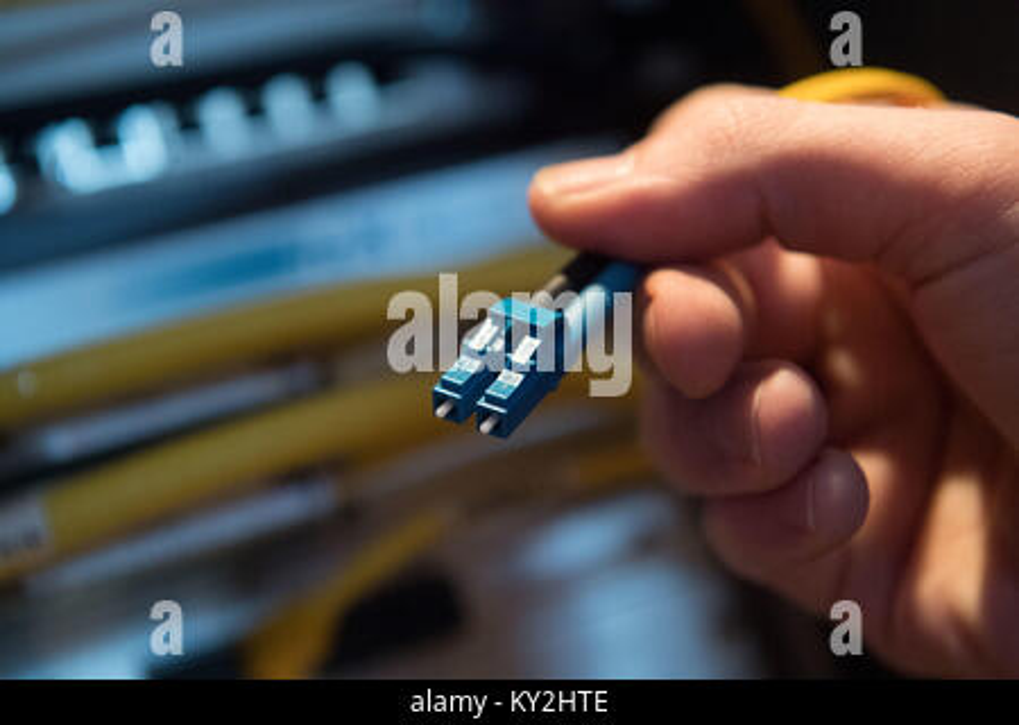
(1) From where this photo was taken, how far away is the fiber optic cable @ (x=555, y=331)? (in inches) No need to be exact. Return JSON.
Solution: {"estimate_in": 10}
